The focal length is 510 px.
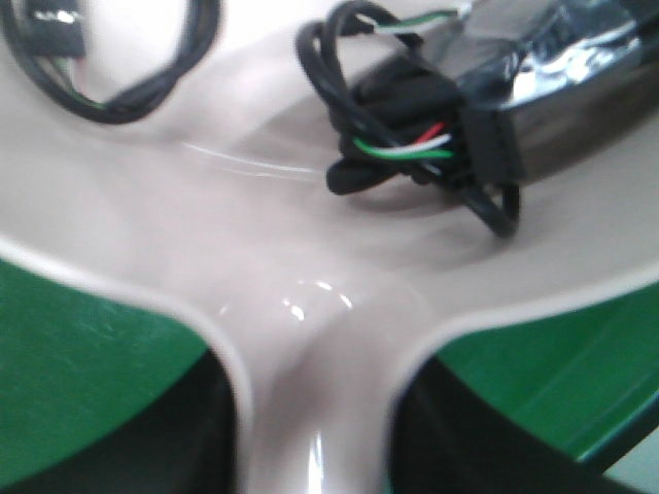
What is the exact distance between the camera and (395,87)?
0.125m

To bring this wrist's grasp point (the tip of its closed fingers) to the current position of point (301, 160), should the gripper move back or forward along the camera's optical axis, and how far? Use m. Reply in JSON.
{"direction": "forward", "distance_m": 0.039}

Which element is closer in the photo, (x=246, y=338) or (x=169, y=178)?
(x=246, y=338)

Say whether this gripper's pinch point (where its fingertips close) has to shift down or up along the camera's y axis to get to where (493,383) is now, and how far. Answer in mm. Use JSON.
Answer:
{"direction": "down", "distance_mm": 31}

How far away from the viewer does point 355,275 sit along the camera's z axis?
0.139 metres

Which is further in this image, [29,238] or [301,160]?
[301,160]

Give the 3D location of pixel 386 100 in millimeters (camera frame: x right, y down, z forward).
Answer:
(18, -30, 123)

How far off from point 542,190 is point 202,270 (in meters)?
0.097

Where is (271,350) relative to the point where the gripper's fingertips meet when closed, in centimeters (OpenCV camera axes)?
(-1.0, 0.0, -0.1)

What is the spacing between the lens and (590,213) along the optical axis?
4.76 inches

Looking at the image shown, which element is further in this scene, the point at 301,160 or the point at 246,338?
the point at 301,160

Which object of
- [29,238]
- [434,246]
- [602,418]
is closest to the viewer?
[29,238]

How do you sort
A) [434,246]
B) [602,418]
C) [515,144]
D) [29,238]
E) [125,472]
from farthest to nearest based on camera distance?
[602,418] > [434,246] > [515,144] > [29,238] > [125,472]

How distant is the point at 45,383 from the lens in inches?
7.96

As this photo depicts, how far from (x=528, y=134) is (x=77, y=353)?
178 millimetres

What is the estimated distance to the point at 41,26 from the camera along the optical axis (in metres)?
0.136

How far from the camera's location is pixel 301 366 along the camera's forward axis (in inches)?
4.69

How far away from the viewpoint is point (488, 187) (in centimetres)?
12.5

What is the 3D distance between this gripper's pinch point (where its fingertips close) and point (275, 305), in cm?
1.8

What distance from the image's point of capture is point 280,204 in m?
0.160

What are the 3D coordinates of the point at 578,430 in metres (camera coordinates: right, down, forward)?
(0.106, 0.083, 0.204)

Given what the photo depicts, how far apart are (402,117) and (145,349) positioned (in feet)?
0.457

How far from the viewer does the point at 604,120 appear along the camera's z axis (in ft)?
0.475

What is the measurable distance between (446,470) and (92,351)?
171 millimetres

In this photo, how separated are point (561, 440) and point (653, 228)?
0.468 feet

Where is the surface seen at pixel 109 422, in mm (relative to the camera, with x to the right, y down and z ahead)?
(-81, 79, 203)

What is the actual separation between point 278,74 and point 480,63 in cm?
5.9
